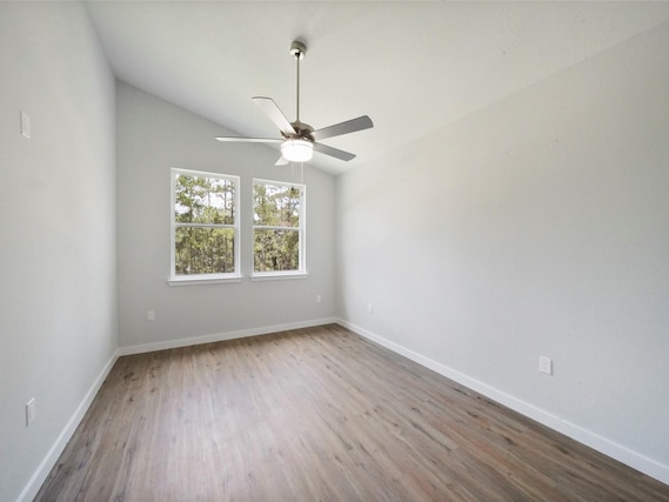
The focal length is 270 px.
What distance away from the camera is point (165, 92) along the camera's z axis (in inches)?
124

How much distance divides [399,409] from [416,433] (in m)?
0.29

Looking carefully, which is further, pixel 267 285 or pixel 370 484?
pixel 267 285

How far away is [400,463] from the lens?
65.9 inches

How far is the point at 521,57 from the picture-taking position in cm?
193

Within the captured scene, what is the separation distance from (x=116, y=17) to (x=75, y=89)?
791 millimetres

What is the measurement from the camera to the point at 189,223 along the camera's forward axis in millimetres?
3554

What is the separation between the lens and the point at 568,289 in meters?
1.99

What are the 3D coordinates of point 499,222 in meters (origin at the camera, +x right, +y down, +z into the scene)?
(1.38, -0.24, 2.38)

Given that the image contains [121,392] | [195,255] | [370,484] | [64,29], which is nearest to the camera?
[370,484]

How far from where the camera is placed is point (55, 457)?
1564 millimetres

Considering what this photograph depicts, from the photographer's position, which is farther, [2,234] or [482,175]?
[482,175]

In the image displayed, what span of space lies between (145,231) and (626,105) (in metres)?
4.39

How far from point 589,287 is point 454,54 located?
185 centimetres

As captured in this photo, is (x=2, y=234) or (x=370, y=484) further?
(x=370, y=484)

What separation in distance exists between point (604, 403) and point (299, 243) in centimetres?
365

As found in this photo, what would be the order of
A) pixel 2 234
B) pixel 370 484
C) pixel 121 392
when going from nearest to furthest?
pixel 2 234 < pixel 370 484 < pixel 121 392

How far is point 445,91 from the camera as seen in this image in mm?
2338

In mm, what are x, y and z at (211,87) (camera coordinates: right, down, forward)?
(-1351, -1771, 2911)

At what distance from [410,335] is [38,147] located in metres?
3.48

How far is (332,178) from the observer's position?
4.56m

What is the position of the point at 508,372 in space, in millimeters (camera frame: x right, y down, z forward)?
(1426, 1001, 2321)

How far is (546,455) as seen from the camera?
178 cm
